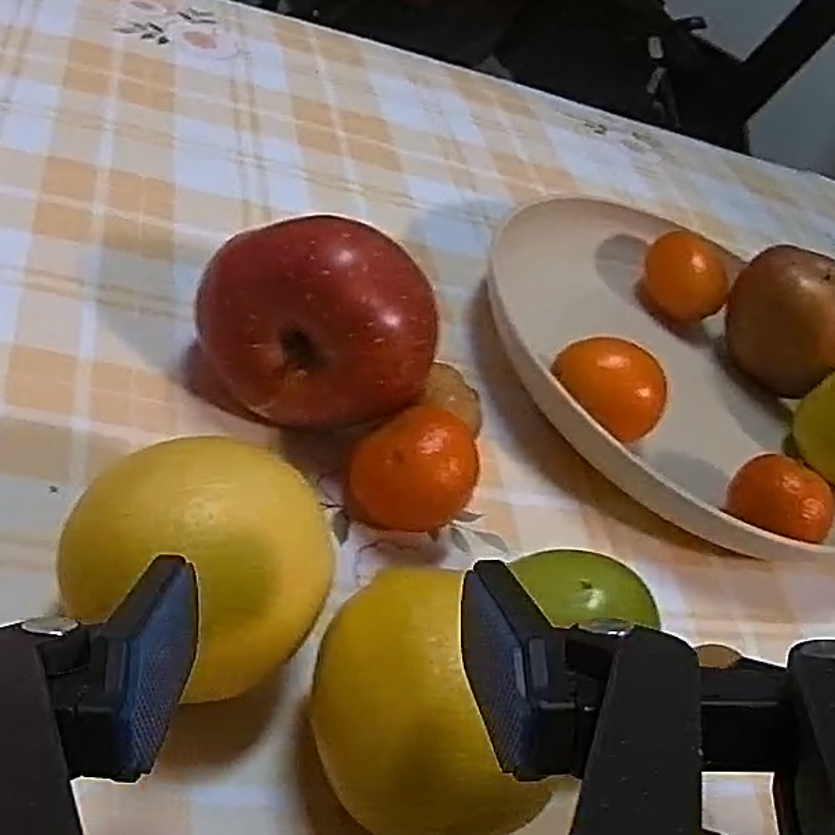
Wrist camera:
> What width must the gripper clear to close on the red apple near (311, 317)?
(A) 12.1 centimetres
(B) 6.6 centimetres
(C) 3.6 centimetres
B
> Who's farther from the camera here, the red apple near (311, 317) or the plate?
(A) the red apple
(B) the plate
B
